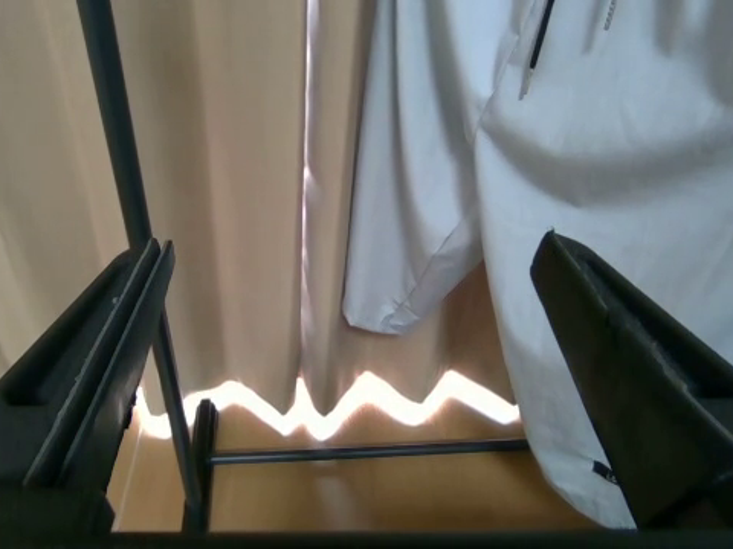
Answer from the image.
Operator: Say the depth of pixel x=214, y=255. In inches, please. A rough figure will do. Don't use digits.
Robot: twenty-nine inches
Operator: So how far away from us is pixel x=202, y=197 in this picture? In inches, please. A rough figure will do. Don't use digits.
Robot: twenty-six inches
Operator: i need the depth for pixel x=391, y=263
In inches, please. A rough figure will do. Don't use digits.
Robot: twenty-seven inches
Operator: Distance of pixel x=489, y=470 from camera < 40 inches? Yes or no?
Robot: yes
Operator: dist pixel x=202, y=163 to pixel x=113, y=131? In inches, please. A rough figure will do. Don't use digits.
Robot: eleven inches
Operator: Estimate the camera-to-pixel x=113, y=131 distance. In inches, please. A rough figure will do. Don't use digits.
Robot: fifteen inches
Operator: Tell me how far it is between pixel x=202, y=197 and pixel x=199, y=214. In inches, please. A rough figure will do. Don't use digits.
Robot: one inch
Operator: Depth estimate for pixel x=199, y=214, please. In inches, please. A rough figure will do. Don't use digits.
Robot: twenty-seven inches
